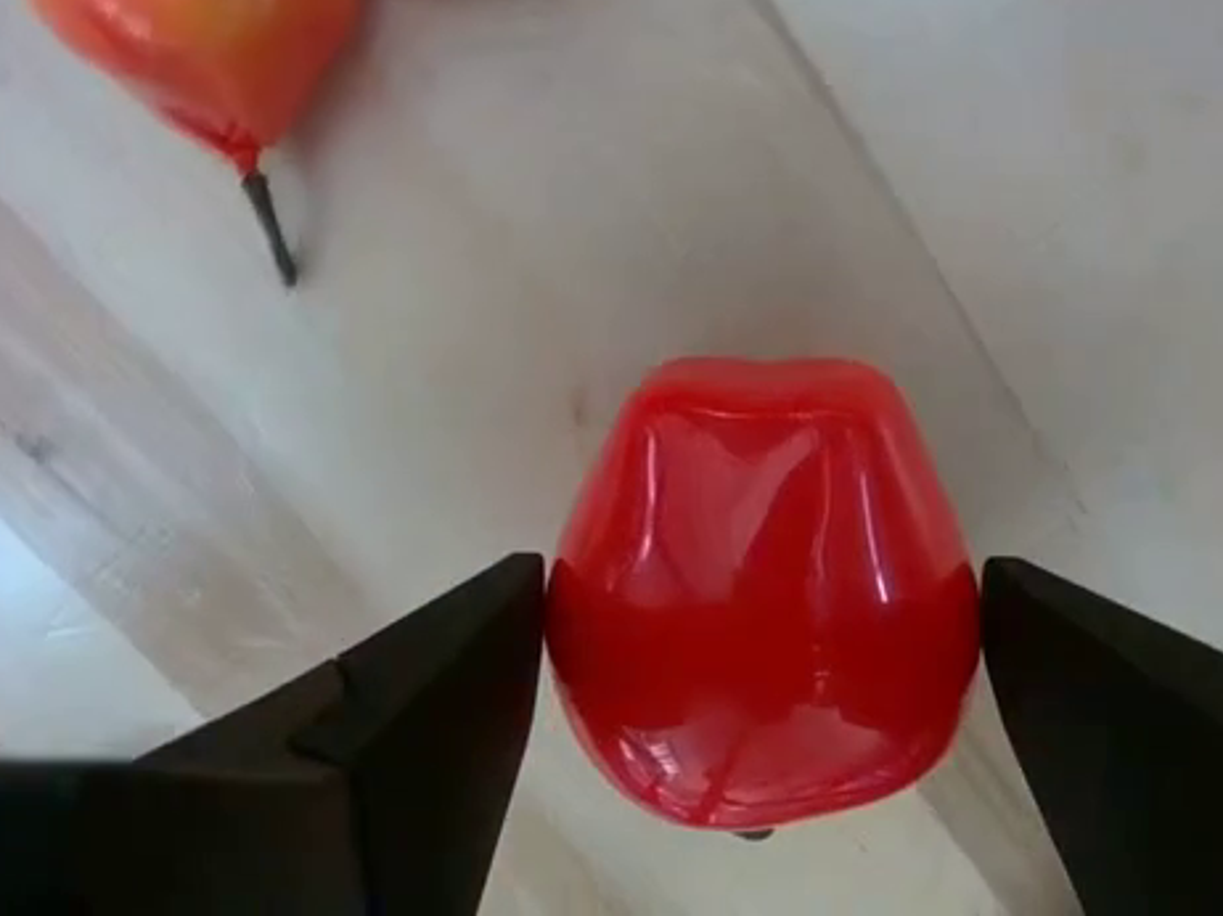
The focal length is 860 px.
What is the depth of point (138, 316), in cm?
11.8
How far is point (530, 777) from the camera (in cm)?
14.1
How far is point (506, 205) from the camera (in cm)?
11.0
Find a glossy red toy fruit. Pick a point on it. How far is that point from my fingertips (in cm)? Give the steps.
Where the fingertips would meet: pixel (770, 592), depth ≈ 10.9 cm
Glossy red toy fruit: pixel (758, 589), depth ≈ 9.4 cm
Ahead = object depth - fingertip depth = 9.4 - 10.9 = -1.5 cm
Right of the fingertips ≈ -0.3 cm
Down from the fingertips ≈ -0.3 cm
Total distance = √(ahead² + right² + down²) = √((-1.5)² + (-0.3)² + (-0.3)²) = 1.6 cm
